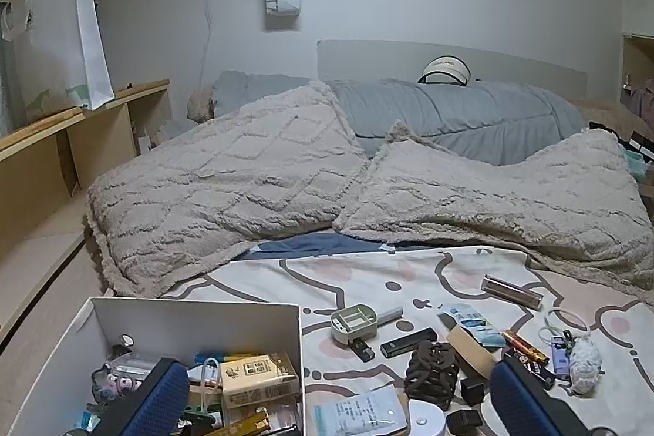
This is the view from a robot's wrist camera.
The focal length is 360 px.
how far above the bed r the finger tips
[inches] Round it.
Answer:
10 in
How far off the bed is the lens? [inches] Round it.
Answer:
14 in
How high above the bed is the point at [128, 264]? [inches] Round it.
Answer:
3 in
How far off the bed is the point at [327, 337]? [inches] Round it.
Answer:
0 in
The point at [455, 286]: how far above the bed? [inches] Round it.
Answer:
0 in
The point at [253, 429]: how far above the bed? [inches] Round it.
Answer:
3 in
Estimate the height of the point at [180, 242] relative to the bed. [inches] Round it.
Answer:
3 in
